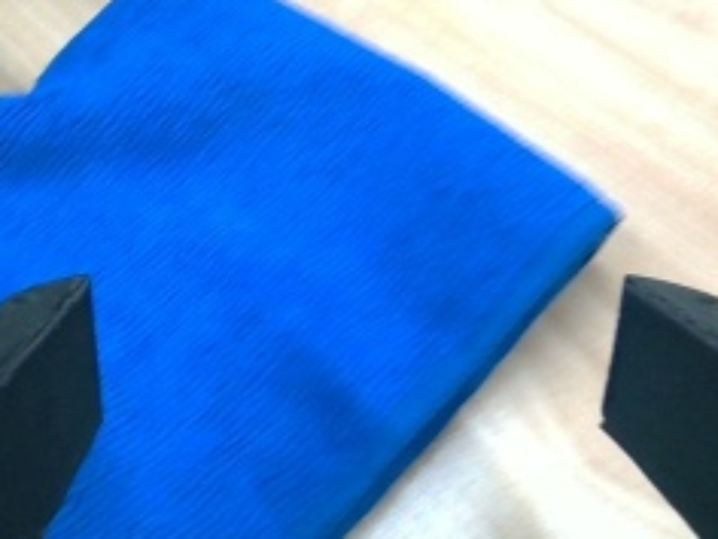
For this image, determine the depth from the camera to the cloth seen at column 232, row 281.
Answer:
Maybe 5.9 in.
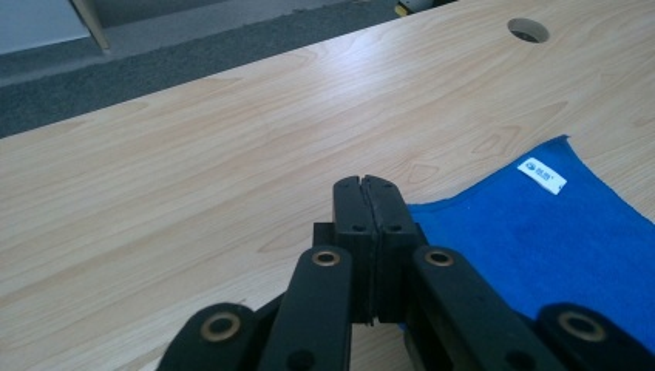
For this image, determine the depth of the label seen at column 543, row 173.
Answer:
Maybe 10.6 in.
